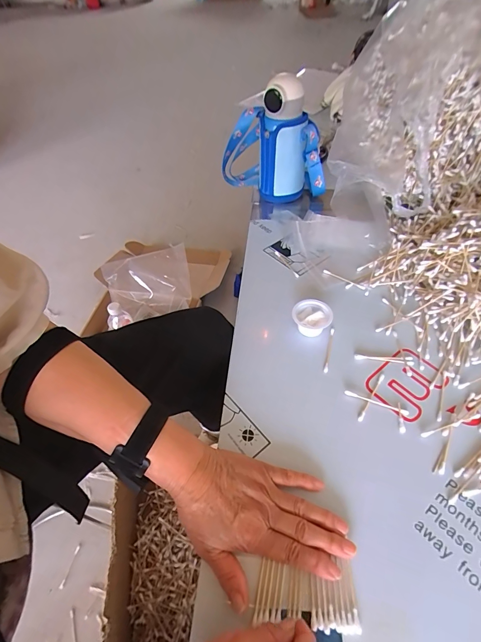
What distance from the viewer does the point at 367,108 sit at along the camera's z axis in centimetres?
63.7

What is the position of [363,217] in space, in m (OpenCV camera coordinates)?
(0.233, -0.196, 0.625)

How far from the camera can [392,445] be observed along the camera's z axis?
36.6cm

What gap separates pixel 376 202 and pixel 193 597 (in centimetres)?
80.3

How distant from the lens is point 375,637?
0.27m

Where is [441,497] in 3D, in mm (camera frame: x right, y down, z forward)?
(202, 177, 331)

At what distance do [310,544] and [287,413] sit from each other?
0.453ft

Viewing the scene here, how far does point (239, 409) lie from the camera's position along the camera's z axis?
404mm

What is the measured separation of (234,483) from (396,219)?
0.54 m

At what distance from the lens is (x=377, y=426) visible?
0.38 meters

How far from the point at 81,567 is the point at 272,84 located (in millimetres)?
986

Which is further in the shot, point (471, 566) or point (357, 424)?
point (357, 424)

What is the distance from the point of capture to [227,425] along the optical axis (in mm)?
391

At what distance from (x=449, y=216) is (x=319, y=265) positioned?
20.8 centimetres

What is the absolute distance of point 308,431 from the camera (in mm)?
385

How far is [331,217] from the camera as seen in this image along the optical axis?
0.61 m

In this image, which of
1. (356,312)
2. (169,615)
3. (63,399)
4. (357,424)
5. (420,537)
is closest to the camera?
(63,399)

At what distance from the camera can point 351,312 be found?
48.6 cm

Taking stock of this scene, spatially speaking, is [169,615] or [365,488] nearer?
[365,488]

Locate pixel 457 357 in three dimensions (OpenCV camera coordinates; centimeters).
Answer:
(28.1, 4.8, 42.8)

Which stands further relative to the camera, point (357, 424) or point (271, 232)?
point (271, 232)

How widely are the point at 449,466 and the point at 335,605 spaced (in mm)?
178

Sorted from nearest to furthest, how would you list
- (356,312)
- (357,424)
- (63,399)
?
(63,399)
(357,424)
(356,312)
